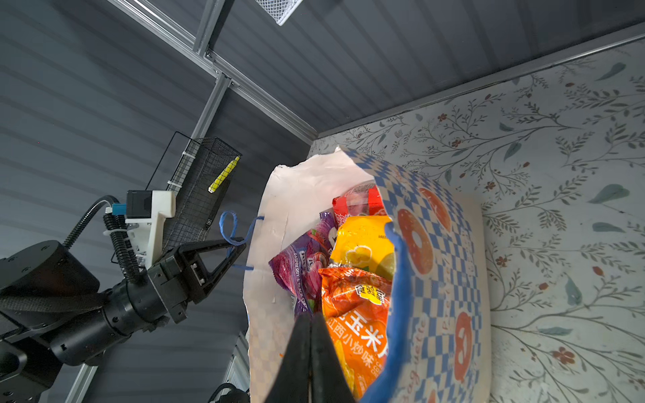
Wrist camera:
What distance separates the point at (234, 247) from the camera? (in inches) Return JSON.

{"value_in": 12.4}

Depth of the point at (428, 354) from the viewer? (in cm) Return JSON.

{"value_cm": 15.5}

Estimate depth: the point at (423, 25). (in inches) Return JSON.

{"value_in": 16.4}

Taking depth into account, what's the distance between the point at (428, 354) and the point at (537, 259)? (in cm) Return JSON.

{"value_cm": 25.7}

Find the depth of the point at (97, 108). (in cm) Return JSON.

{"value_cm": 56.8}

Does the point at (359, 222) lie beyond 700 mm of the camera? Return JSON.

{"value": false}

